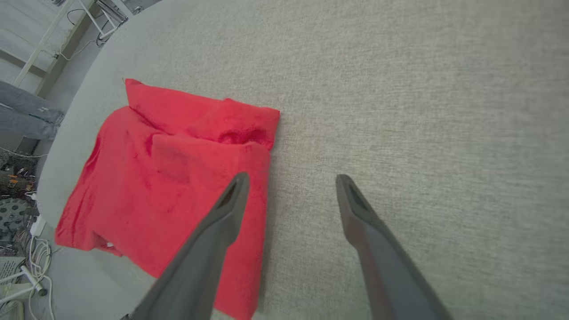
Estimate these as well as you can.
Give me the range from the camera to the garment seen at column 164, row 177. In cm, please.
16.9 cm, roughly.
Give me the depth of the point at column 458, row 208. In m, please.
0.112 m.
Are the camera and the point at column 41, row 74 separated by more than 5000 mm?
no
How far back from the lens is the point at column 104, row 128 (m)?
I'd estimate 0.230 m.
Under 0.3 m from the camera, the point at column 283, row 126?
yes
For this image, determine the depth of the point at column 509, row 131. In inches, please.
4.3 in.
